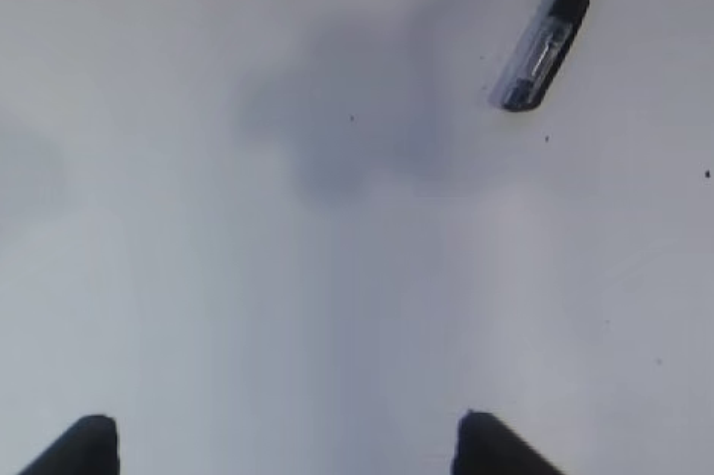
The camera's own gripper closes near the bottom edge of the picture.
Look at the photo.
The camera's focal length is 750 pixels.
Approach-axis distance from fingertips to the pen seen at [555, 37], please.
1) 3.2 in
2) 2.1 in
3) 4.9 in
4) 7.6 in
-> 4
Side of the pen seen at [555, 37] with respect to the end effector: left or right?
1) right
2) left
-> 1
